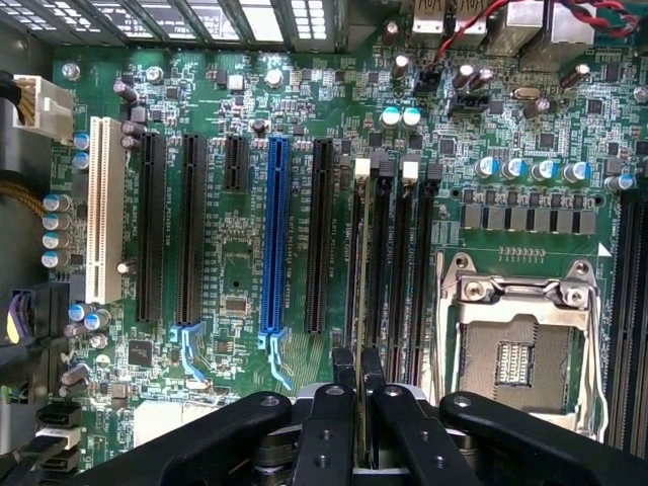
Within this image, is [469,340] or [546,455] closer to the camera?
[546,455]

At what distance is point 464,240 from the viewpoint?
187mm

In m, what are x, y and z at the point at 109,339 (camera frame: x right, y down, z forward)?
(-0.107, 0.046, 0.198)

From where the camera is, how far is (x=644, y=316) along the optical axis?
0.180 meters

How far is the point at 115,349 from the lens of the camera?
0.197m

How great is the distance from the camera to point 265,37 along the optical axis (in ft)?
0.584

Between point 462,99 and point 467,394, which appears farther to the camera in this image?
point 462,99

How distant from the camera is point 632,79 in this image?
0.594 feet

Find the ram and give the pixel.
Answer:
[361, 294]

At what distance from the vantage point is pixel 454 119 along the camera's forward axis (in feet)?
0.609

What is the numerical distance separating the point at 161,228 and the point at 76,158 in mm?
51

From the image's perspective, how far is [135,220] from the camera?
0.636ft

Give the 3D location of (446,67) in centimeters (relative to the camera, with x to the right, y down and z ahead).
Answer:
(5.7, -8.4, 18.4)

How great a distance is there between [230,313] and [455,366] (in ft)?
0.360

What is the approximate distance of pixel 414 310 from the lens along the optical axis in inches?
7.35

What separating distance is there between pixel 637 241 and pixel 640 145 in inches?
1.75

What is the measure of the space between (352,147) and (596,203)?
0.116 m

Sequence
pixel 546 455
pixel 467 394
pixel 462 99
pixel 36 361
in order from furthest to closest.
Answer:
pixel 462 99
pixel 36 361
pixel 467 394
pixel 546 455

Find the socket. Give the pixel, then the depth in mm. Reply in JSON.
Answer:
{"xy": [517, 349], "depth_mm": 186}
